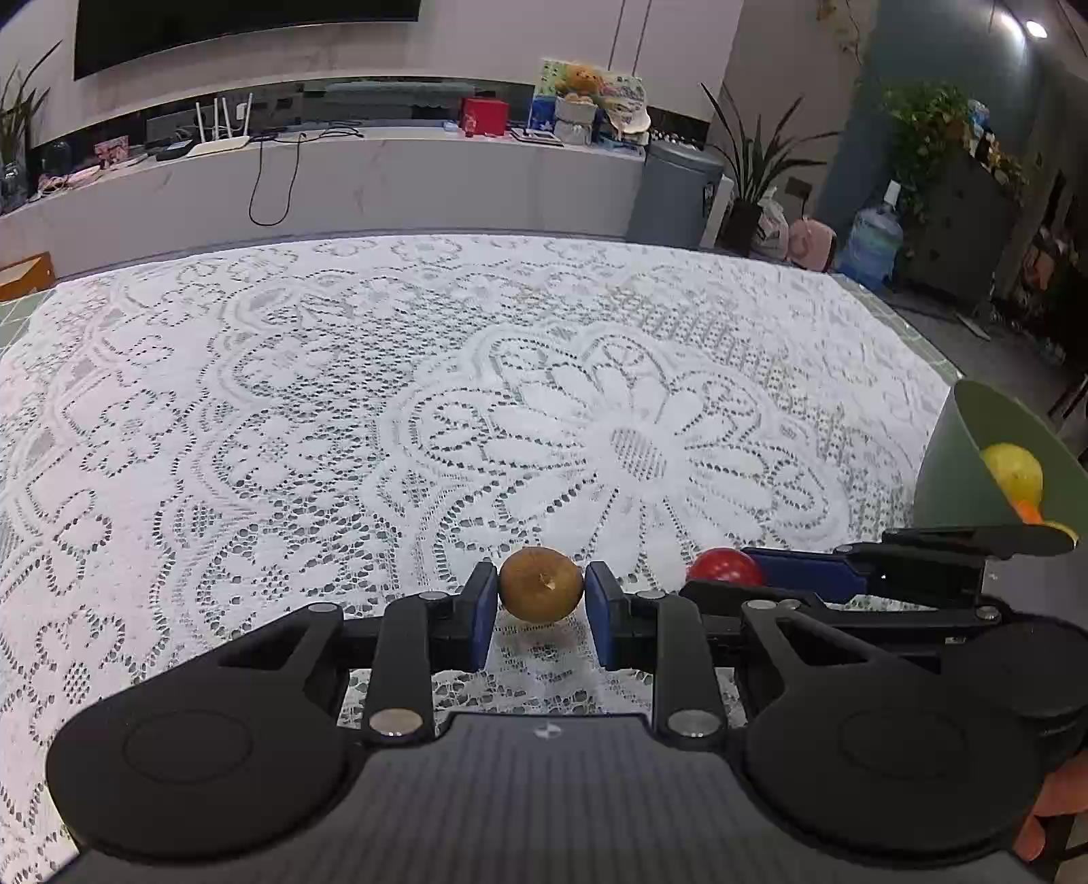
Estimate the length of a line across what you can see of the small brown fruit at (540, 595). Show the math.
Physical size ≈ 2.4 cm
Opposite edges: (540, 547), (540, 623)
Apparent size = 623 - 547 = 76 px
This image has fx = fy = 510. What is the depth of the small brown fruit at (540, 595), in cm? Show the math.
Depth = focal length × physical size / apparent size = 510 × 2.4 / 76 = 16.1 cm
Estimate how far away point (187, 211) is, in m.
1.143
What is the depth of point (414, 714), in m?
0.063
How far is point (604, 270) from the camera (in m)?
0.422
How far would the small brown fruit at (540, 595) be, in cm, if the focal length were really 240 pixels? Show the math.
Depth = focal length × physical size / apparent size = 240 × 2.4 / 76 = 7.6 cm
